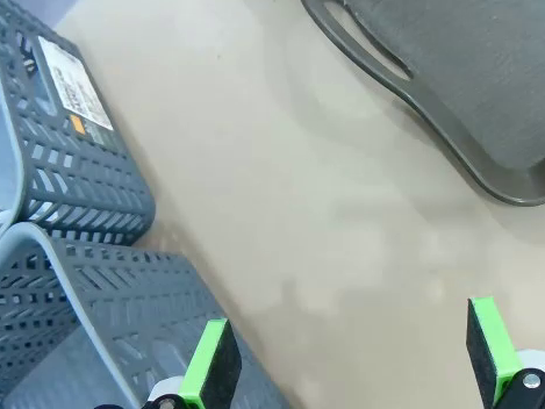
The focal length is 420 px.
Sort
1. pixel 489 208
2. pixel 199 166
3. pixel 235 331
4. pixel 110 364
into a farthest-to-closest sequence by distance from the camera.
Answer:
pixel 199 166
pixel 235 331
pixel 489 208
pixel 110 364

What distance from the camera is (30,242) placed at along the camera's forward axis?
166mm

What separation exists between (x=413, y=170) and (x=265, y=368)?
0.502ft

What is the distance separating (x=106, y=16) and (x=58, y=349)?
283 millimetres

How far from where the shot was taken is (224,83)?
28.1 centimetres

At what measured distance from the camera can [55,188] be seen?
189 millimetres

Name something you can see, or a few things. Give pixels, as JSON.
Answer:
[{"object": "grey mesh basket", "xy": [65, 149]}]

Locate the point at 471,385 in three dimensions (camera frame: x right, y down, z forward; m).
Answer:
(0.115, 0.107, 0.214)

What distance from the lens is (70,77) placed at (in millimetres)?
276

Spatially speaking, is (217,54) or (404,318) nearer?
(404,318)

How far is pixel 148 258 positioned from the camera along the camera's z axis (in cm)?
23.6

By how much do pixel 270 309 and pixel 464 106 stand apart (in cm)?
17.0

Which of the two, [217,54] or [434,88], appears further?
[217,54]

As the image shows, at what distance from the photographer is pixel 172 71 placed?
0.971 feet

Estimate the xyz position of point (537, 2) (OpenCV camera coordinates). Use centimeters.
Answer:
(16.8, -13.1, 21.1)

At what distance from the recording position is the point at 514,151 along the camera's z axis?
0.698 feet

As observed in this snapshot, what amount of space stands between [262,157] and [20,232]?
0.154 metres

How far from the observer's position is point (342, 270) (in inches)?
9.64
